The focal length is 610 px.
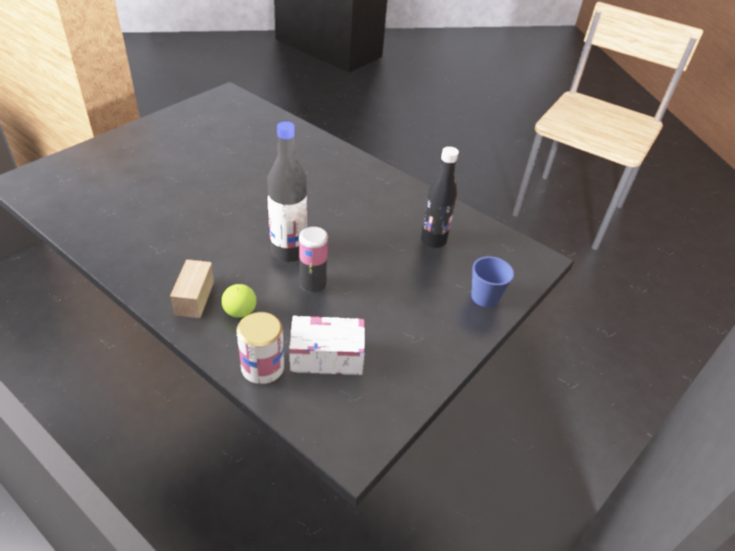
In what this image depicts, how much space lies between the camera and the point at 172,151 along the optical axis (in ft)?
5.09

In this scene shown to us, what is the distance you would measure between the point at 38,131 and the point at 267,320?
5.895ft

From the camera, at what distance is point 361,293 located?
1235mm

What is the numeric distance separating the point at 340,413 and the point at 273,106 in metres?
1.05

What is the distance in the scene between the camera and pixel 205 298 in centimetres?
118.0

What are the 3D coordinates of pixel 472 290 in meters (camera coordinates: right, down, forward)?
(0.213, 0.031, 1.232)

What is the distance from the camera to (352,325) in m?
1.08

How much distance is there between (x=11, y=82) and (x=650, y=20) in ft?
8.04

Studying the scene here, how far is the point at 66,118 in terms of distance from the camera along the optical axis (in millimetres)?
2073

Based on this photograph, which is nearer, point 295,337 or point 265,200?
point 295,337

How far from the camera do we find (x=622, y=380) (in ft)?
7.09

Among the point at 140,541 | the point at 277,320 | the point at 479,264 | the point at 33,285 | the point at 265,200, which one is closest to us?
the point at 140,541

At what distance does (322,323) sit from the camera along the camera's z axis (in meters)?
1.08

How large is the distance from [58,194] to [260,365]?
0.73 meters

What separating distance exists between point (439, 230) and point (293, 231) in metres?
0.32

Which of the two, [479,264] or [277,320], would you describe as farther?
[479,264]

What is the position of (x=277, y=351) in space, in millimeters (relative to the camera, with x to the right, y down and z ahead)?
(-150, 127, 1018)

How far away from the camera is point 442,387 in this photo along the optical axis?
107.9 centimetres

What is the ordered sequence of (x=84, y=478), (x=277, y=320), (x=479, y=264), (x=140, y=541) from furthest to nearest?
(x=479, y=264)
(x=277, y=320)
(x=84, y=478)
(x=140, y=541)

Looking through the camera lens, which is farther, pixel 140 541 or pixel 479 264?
pixel 479 264

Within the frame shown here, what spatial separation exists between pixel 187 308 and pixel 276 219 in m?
0.24

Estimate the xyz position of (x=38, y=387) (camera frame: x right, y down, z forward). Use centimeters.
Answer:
(-106.9, 36.2, 197.4)

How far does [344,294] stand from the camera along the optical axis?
1229mm
